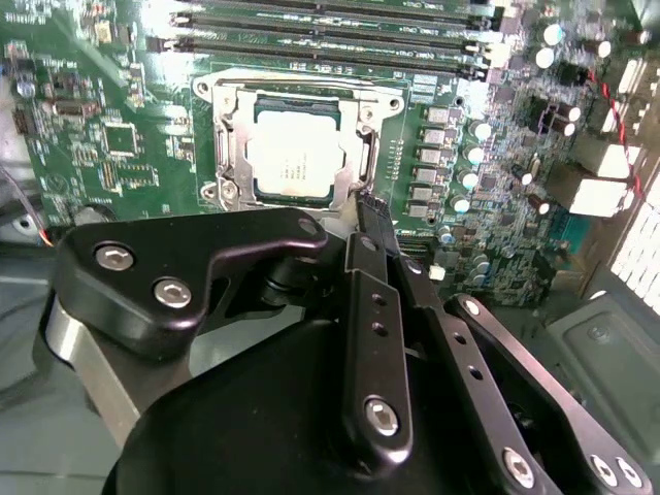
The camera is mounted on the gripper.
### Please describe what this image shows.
A black robotic gripper is positioned over a green computer motherboard with a processor seated in its socket.

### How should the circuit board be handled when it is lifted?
Hold it by its edges, with anti-static precautions.

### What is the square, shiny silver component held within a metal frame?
A computer processor (CPU)

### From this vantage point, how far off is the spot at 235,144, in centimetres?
20.6 centimetres

